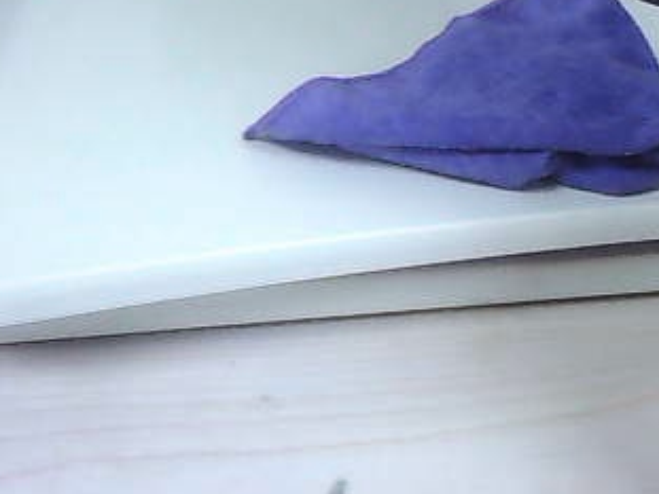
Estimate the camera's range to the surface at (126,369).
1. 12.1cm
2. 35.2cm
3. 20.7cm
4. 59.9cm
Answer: 2
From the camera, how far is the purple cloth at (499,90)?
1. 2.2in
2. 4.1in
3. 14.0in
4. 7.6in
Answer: 3
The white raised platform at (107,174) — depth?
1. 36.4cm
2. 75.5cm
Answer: 1
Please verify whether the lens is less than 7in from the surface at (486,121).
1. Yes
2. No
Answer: 2
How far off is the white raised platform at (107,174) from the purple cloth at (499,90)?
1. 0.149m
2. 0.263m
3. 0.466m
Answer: 1
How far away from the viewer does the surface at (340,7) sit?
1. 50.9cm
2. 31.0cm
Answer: 1
